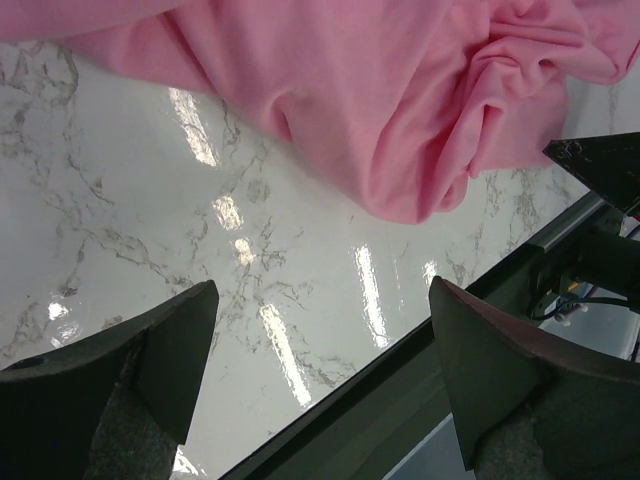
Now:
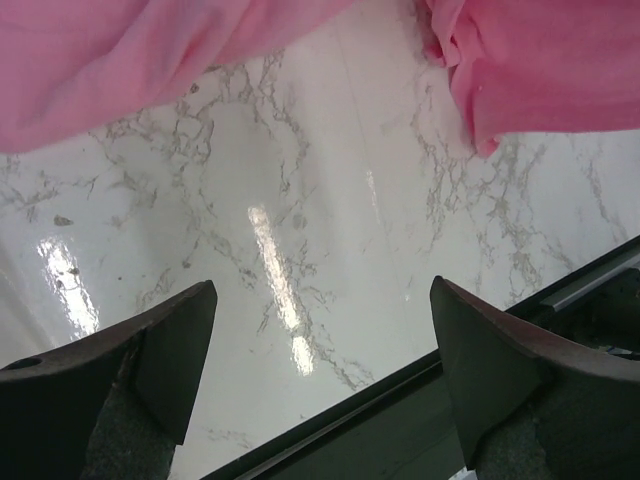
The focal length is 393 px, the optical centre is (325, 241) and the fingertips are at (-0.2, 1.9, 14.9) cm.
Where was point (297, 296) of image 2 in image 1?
[258, 299]
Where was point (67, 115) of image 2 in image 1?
out of view
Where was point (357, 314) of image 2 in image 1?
[339, 303]
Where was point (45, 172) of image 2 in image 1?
out of view
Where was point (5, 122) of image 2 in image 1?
out of view
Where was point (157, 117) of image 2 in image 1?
out of view
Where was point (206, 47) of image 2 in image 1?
out of view
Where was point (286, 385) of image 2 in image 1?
[250, 406]
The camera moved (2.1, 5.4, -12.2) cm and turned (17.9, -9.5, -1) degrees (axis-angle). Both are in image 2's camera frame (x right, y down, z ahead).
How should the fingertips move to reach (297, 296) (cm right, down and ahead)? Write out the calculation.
Same point in image 1: (258, 299)
Lens distortion: small
Without the rotation = (258, 299) rotated by (-17.9, 9.5, 1) degrees = (319, 433)
Parallax in y = 433 − 296 = 137 px
Pixels from centre = 433 − 241 = 192 px
Depth = (focal length × move down − pixels from centre × move ahead) / parallax = (393 × 5.4 − 192 × (-12.2)) / 137 = (2122.2 − (-2342.4)) / 137 = 4464.6 / 137 = 32.6 cm
Right of the camera = (x − centre x) × depth / focal length = (297 − 325) × 32.6 / 393 = -2.3 cm
Down from the camera = (y − centre y) × depth / focal length = (296 − 241) × 32.6 / 393 = 4.6 cm
Offset = (right, down, depth) − fingertips = (-2.3, 4.6, 32.6) − (-0.2, 1.9, 14.9) = (-2.1, 2.7, 17.7) cm
Would closing now pinch that exact spot? no
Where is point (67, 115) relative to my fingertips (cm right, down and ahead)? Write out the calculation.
Same point in image 1: out of view, so can't triangulate
Estimated depth ≈ 25.0 cm
Right of the camera ≈ -16.6 cm
Down from the camera ≈ -8.2 cm
Offset = (right, down, depth) − fingertips = (-16.6, -8.2, 25.0) − (-0.2, 1.9, 14.9) = (-16.4, -10.1, 10.1) cm
Would closing now pinch that exact spot? no
